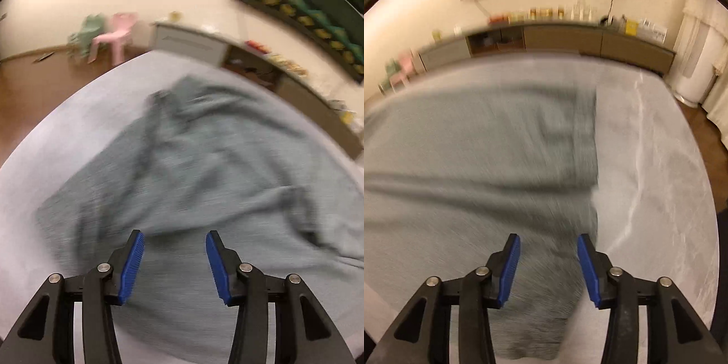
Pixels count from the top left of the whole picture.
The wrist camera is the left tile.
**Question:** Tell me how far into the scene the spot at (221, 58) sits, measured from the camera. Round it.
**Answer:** 1.15 m

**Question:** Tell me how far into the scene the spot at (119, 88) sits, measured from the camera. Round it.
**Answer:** 0.26 m

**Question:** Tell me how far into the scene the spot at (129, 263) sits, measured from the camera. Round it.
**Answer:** 0.07 m

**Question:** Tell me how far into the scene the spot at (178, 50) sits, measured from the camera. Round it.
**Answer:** 1.18 m

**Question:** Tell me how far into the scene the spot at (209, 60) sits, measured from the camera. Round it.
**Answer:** 1.20 m

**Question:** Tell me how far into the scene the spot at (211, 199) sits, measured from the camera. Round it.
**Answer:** 0.18 m

